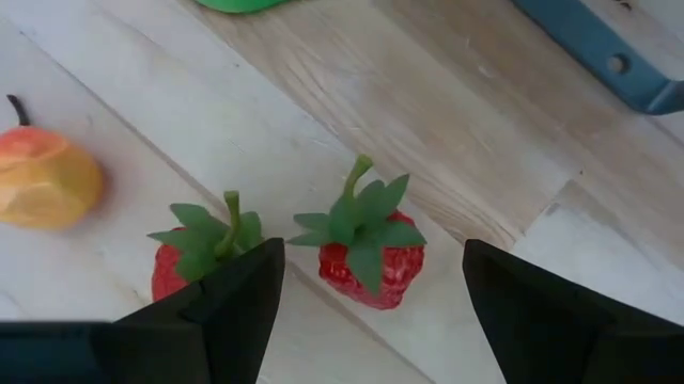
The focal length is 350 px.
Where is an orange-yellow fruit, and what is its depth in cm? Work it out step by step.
Location: (45, 179)
Edge pixels: (52, 131), (52, 229)
Size in pixels = 229 − 131 = 98 px
True size ≈ 3.0 cm
Depth = focal length × true size ÷ size in pixels = 350 × 3.0 ÷ 98 = 10.7 cm
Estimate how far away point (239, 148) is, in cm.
12.3
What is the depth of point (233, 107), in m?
0.122
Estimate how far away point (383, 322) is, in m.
0.124
